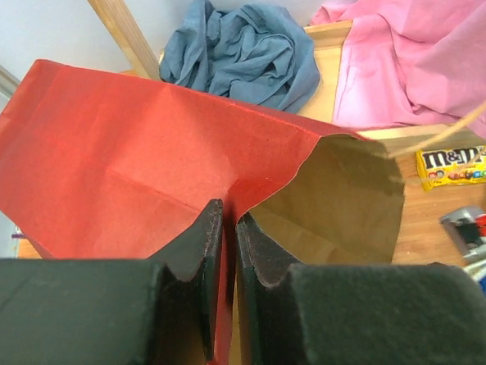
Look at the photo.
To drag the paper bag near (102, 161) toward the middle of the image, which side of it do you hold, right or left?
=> Right
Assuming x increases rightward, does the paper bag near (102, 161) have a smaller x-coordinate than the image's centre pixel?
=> Yes
